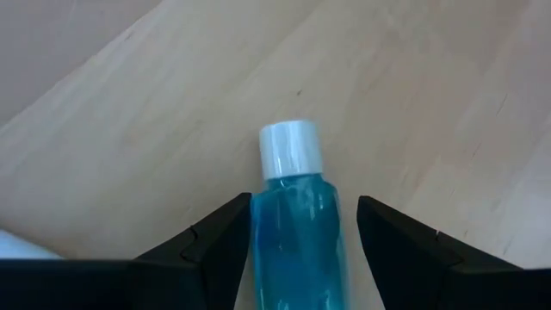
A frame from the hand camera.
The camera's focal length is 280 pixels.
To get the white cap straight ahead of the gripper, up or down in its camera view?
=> up
